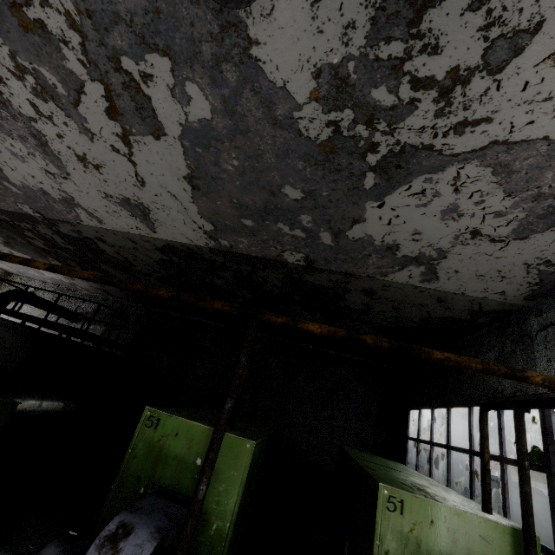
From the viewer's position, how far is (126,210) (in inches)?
273

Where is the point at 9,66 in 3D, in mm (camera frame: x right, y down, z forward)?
(-3875, -3059, 4020)

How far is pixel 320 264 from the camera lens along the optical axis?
678 centimetres

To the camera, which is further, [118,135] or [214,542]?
[118,135]

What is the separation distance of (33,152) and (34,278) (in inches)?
694

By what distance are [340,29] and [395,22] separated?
1.62ft

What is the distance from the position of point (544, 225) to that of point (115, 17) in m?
6.13

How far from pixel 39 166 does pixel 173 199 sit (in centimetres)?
320

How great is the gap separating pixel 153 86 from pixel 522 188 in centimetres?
505

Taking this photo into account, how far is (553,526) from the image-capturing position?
454cm

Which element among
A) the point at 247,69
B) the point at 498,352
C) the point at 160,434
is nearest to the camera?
the point at 247,69

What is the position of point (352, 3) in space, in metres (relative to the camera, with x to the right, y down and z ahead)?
(0.67, -2.44, 2.46)

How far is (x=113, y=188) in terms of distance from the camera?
244 inches

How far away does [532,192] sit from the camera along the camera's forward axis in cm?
362

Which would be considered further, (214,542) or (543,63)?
(214,542)

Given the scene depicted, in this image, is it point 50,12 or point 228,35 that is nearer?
point 228,35

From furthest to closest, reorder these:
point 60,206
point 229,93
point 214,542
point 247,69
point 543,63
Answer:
point 60,206 > point 214,542 > point 229,93 > point 247,69 > point 543,63

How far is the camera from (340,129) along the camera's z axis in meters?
3.55

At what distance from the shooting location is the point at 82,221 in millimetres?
8258

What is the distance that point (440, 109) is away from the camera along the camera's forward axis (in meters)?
3.04

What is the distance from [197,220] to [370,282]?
14.7ft

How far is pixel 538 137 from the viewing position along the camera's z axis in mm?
3031

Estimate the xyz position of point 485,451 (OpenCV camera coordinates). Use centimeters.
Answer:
(333, 279, 445)
